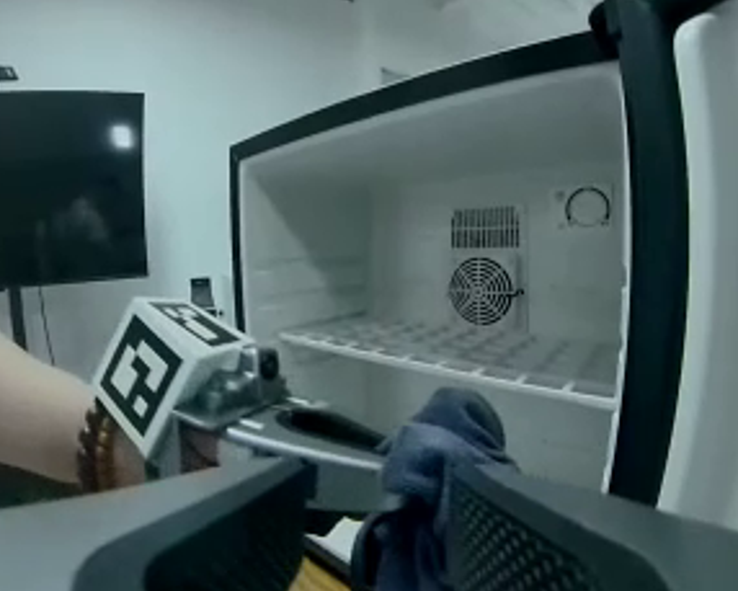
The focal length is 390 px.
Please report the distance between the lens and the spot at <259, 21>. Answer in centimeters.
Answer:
around 186 centimetres
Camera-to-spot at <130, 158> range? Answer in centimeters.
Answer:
around 130 centimetres
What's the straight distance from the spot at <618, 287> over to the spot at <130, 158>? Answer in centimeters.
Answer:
around 158 centimetres
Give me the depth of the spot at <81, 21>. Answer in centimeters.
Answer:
around 137 centimetres
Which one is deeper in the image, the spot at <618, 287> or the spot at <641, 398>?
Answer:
the spot at <618, 287>
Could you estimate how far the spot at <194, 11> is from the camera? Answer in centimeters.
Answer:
around 166 centimetres
